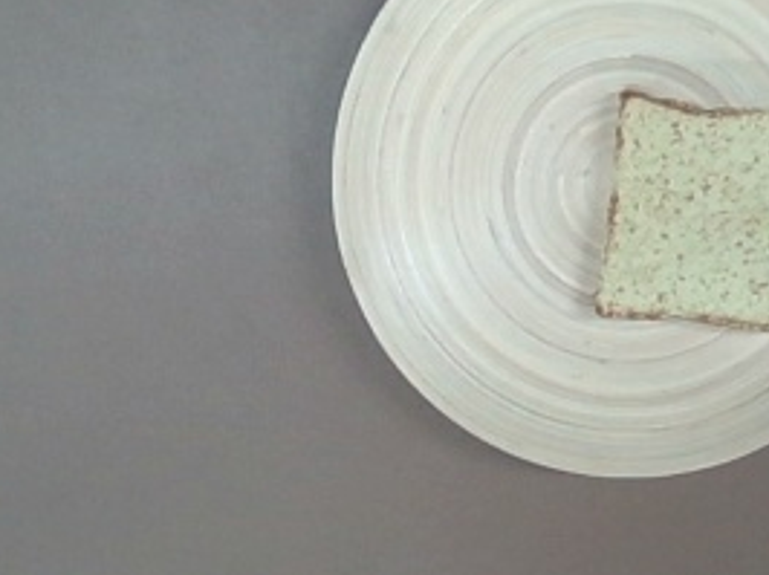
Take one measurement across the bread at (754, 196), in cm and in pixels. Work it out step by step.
Actual size ~ 10.9 cm
Endpoints: (739, 326), (765, 111)
Size in the image = sqrt((765 - 739)**2 + (326 - 111)**2) = 217 px
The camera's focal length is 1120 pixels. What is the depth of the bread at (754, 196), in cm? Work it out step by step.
Depth = focal length * actual size / size in the image = 1120 * 10.9 / 217 = 56.3 cm
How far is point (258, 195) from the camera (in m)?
0.615
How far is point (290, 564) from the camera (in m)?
0.644
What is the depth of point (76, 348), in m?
0.628
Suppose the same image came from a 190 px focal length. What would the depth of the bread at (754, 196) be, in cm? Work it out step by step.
Depth = focal length * actual size / size in the image = 190 * 10.9 / 217 = 9.5 cm
